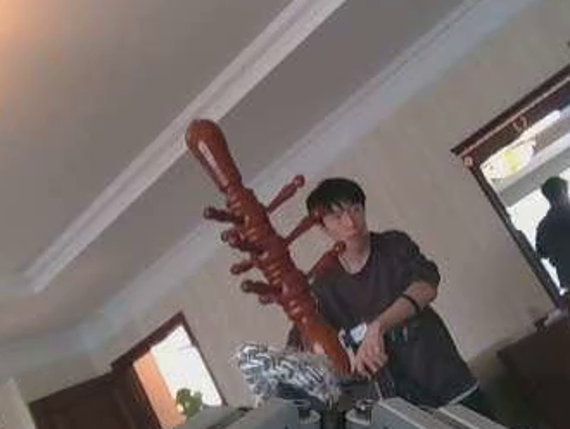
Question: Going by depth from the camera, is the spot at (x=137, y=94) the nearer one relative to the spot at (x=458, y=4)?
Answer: Yes.

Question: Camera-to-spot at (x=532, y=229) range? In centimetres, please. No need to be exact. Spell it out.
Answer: Three hundred forty-nine centimetres.

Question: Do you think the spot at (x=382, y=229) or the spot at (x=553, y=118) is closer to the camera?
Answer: The spot at (x=553, y=118).

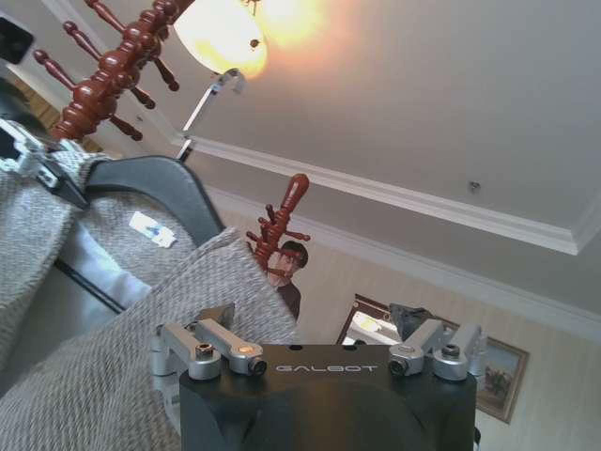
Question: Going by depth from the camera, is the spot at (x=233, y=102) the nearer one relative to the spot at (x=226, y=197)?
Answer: Yes.

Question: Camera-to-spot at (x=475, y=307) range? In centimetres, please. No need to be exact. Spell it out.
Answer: Three hundred forty-three centimetres.

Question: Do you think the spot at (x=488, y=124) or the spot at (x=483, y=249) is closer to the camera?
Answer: The spot at (x=488, y=124).

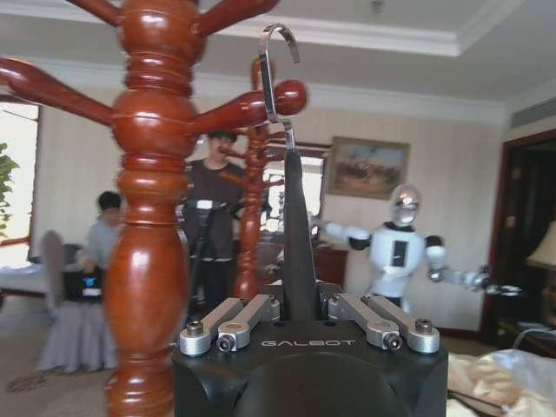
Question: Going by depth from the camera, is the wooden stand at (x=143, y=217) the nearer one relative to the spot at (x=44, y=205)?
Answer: Yes.

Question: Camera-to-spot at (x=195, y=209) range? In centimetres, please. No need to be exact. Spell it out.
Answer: Two hundred six centimetres.

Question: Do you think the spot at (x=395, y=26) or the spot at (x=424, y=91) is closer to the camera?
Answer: The spot at (x=395, y=26).

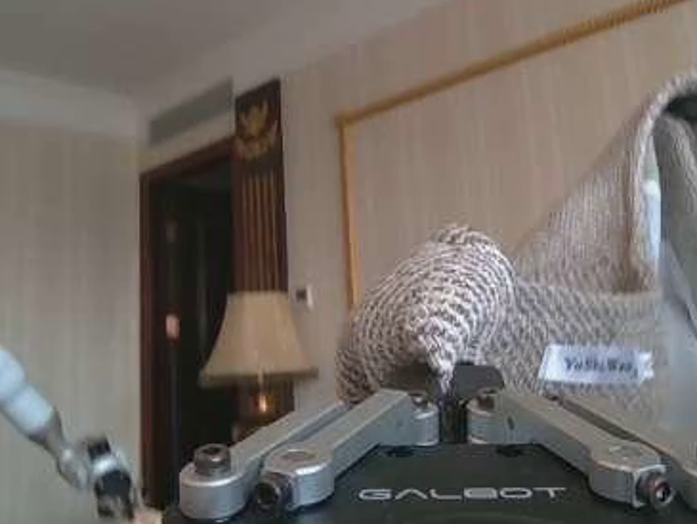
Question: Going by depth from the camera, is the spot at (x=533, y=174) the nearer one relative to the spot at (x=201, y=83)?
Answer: Yes.

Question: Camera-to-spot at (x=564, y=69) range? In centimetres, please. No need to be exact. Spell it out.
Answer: Two hundred twenty-four centimetres.

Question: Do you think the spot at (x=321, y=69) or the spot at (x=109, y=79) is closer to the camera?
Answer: The spot at (x=321, y=69).

